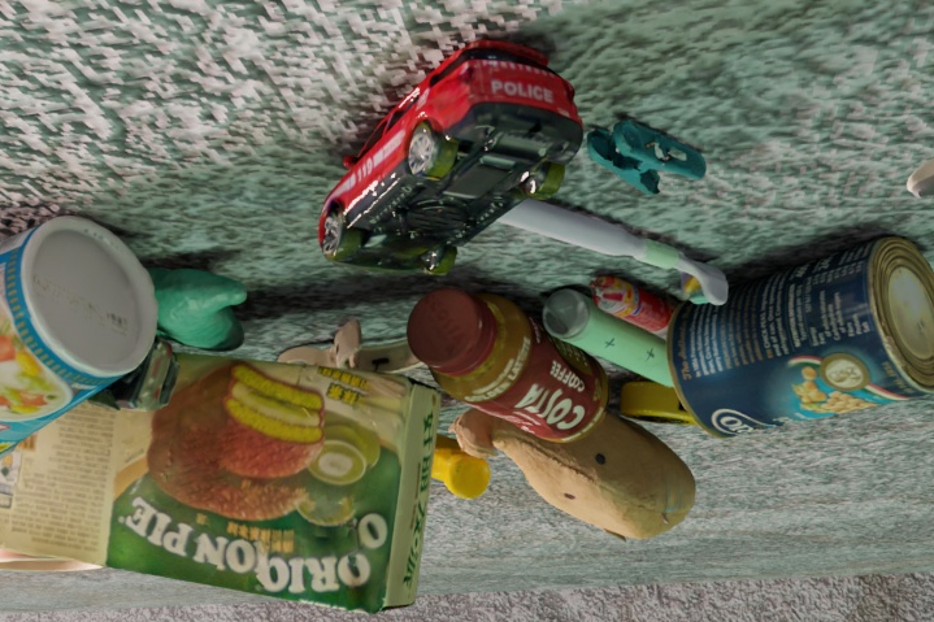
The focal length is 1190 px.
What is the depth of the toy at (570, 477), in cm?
79.6
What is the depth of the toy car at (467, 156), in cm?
41.0
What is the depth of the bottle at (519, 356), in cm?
63.8
